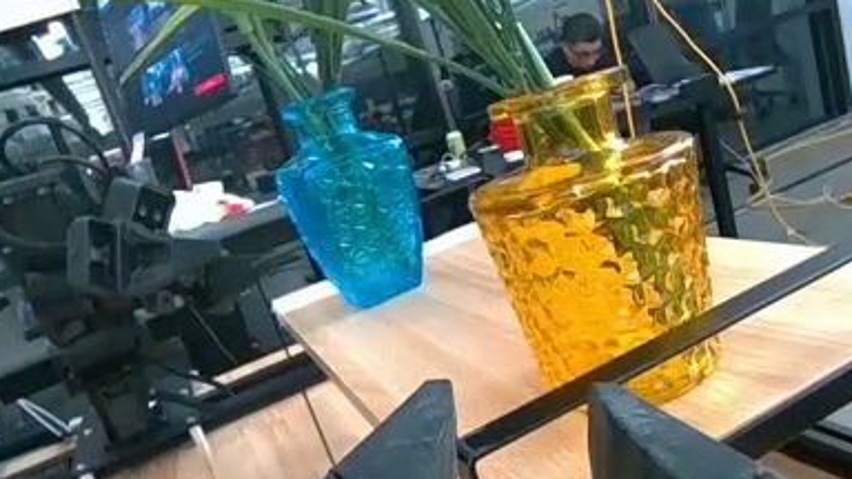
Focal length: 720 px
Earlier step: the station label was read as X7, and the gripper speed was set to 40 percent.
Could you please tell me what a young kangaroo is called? A joey
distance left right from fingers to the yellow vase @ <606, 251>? Around 32 millimetres to the right.
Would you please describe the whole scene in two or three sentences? A blue glass vase and a yellow textured glass vase, both holding long green leaves, stand on a light wooden tabletop. Dark gripper fingers show at the bottom edge, and black mechanical equipment is on the left. Behind them is a busy workspace with a screen, cluttered desks and a person with dark hair looking down.
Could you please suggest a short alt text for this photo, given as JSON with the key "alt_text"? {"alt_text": "Blue and yellow glass vases with green leaves on a wooden tabletop in a workspace"}
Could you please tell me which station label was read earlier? The station label read earlier was X7.
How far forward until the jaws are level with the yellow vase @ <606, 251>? 111 millimetres or so.
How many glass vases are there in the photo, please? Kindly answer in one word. Two
